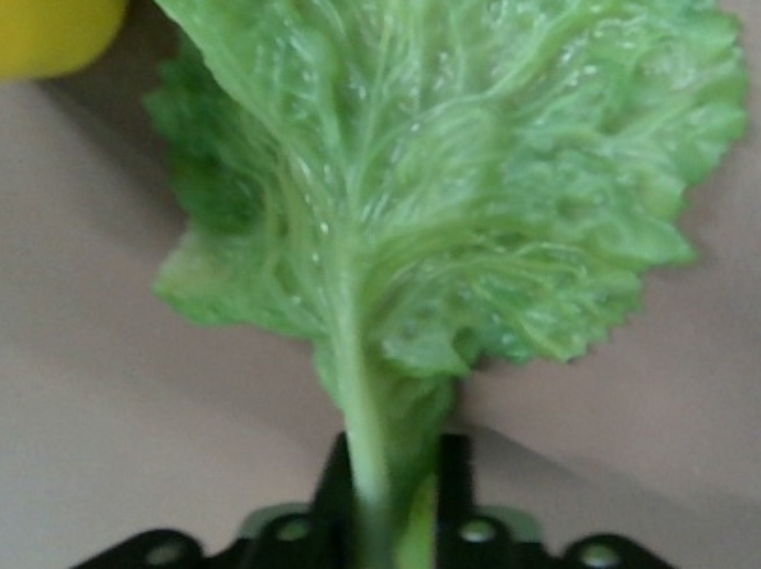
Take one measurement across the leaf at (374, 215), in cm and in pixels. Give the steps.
Physical span ≈ 10.3 cm
Opposite edges: (186, 234), (694, 185)
Span in the image = √((694 - 186)² + (234 - 185)²) = 510 px
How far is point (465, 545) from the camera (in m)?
0.114
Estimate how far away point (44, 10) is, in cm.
13.7
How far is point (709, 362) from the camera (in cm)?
14.4
